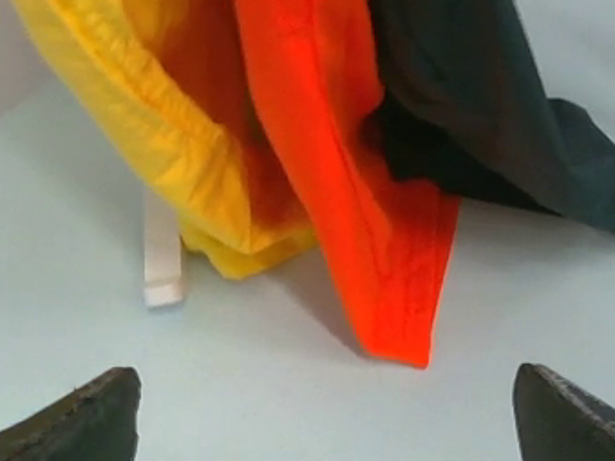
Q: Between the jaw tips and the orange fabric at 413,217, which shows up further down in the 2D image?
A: the jaw tips
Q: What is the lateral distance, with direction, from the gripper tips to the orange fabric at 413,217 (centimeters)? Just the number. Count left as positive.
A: -6.5
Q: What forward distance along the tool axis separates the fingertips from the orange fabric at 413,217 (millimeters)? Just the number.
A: 316
